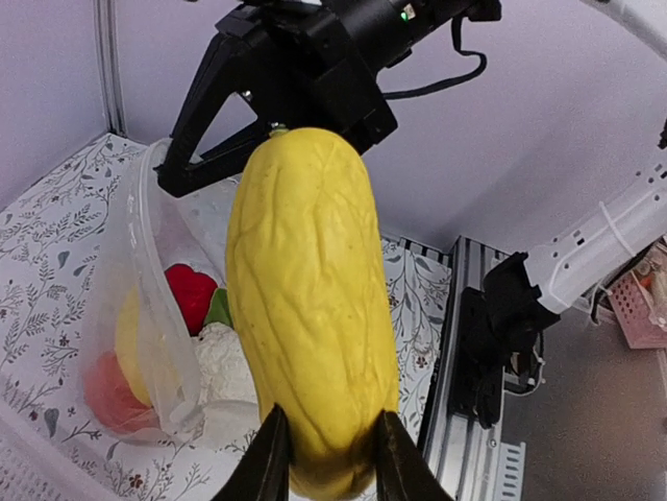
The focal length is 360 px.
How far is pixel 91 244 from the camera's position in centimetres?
42.2

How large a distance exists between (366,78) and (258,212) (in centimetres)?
7.1

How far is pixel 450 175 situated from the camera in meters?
0.525

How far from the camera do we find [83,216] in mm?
450

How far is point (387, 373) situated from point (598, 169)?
541 mm

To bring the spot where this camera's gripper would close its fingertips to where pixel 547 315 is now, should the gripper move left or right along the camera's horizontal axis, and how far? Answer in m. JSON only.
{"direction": "right", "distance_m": 0.218}

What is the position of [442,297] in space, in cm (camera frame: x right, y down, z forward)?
(15.8, 7.3, 48.4)

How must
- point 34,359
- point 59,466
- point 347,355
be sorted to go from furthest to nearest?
point 34,359, point 59,466, point 347,355

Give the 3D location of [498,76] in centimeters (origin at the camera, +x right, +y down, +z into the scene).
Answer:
(22.5, -22.7, 40.4)

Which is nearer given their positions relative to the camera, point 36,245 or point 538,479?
point 538,479

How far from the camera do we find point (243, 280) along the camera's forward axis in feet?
0.297

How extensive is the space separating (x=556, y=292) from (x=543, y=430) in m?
0.212

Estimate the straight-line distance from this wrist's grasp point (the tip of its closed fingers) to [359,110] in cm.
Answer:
11.2

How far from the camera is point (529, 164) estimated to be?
46.9cm

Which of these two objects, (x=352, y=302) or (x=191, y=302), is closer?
(x=352, y=302)

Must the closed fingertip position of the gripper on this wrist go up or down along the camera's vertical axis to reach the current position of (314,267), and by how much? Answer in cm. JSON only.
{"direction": "up", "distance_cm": 4.7}

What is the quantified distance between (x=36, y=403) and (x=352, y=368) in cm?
39.3

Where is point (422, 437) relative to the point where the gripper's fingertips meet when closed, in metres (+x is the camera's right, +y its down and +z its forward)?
(0.102, 0.161, 0.255)

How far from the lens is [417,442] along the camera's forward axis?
340 mm

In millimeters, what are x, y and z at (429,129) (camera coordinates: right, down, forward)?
(145, -170, 487)

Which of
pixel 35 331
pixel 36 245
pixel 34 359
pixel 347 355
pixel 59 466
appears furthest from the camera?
pixel 36 245

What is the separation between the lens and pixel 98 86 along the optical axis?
55.7cm

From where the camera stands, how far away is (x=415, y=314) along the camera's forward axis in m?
0.455

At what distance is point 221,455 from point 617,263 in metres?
0.416

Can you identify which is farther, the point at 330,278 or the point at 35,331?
the point at 35,331

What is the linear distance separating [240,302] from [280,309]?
0.047 feet

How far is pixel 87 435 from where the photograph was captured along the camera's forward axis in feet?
0.866
